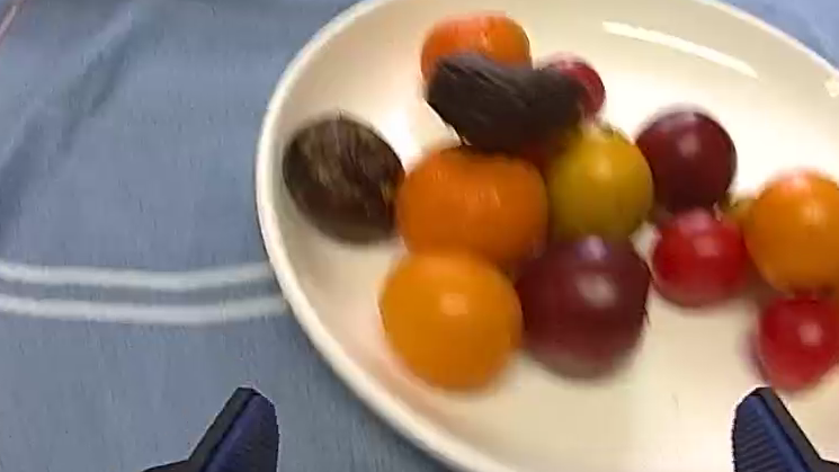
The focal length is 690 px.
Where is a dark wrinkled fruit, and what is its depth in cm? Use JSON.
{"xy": [340, 172], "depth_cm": 20.2}
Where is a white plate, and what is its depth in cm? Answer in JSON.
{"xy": [634, 452], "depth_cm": 18.5}
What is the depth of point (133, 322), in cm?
19.4
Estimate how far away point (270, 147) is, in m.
0.204
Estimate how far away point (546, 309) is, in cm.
18.4
